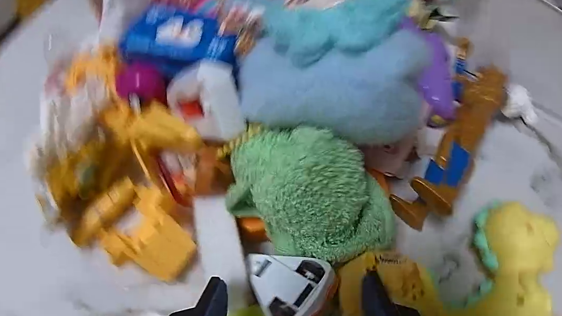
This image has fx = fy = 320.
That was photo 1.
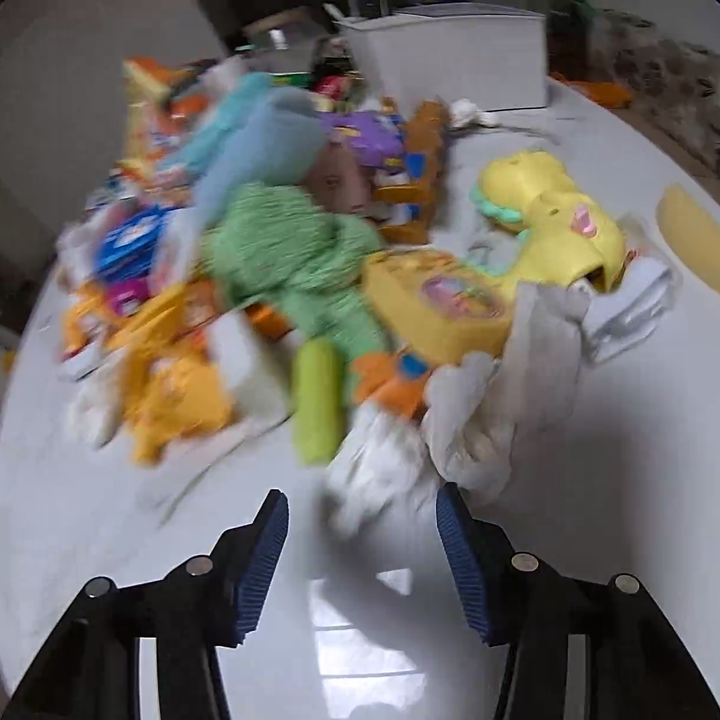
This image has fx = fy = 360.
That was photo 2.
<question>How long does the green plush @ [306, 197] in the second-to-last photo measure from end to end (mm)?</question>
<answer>75</answer>
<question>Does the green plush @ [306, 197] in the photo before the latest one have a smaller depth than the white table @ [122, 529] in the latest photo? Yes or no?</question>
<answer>yes</answer>
